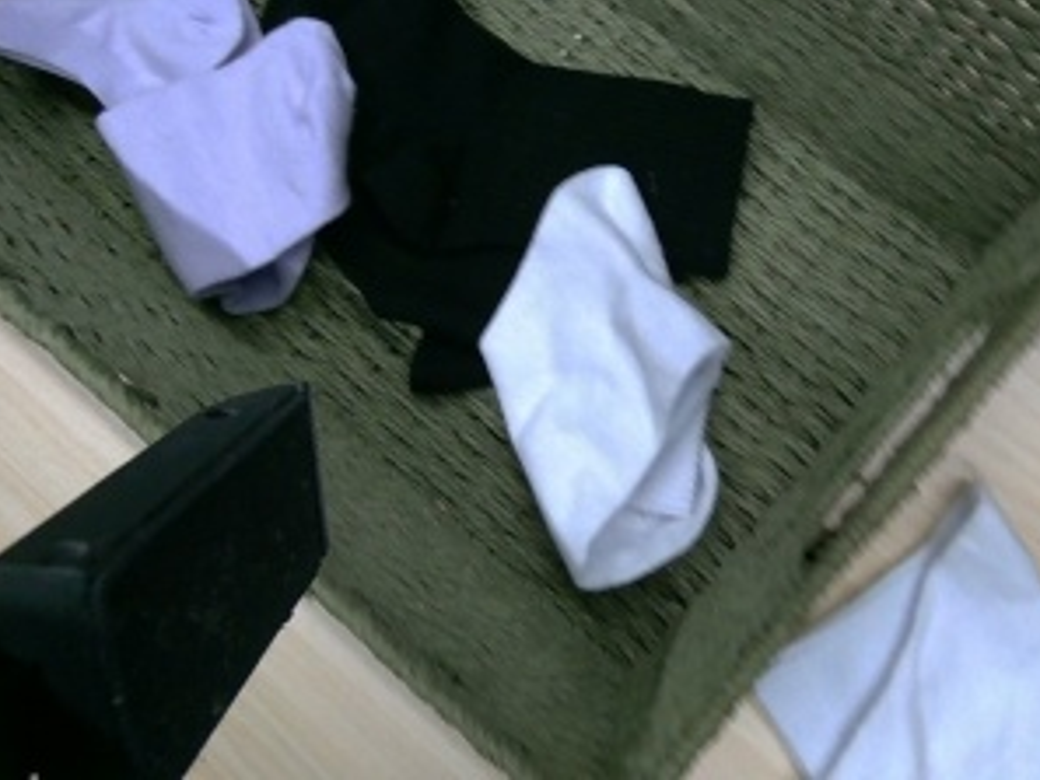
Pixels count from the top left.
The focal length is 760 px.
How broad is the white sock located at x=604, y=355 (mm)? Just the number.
83
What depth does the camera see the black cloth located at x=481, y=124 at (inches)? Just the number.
11.8
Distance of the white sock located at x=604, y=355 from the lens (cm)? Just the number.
26.8
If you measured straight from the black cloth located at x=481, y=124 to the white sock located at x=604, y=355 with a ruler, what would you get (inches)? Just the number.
4.3
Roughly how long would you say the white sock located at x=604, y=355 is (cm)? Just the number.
13.0
